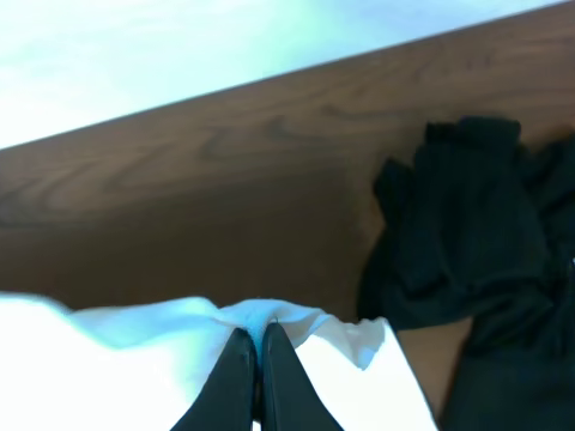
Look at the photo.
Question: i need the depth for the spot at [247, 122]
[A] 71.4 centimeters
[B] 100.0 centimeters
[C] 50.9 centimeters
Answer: [C] 50.9 centimeters

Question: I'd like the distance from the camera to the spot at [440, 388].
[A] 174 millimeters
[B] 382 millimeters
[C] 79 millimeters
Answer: [B] 382 millimeters

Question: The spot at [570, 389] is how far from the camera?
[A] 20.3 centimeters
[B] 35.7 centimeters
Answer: [B] 35.7 centimeters

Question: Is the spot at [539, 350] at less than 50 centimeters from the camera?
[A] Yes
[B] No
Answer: [A] Yes

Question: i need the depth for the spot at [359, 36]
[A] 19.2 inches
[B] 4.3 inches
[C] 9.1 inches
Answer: [A] 19.2 inches

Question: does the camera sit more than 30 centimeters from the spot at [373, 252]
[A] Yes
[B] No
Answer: [A] Yes

